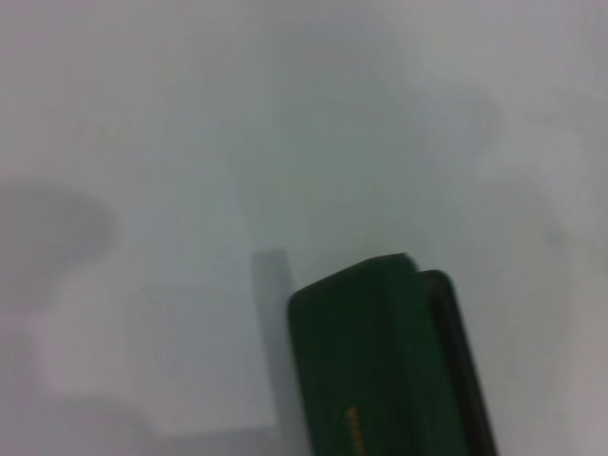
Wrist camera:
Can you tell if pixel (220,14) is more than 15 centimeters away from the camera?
yes
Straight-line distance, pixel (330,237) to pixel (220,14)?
12.6 centimeters
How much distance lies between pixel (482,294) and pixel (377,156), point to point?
8.7 centimeters
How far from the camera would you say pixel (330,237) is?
27.6 centimeters
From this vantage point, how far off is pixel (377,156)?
29.4 centimeters
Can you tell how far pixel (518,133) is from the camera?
32.2 centimeters
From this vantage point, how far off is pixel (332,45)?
30.5 centimeters
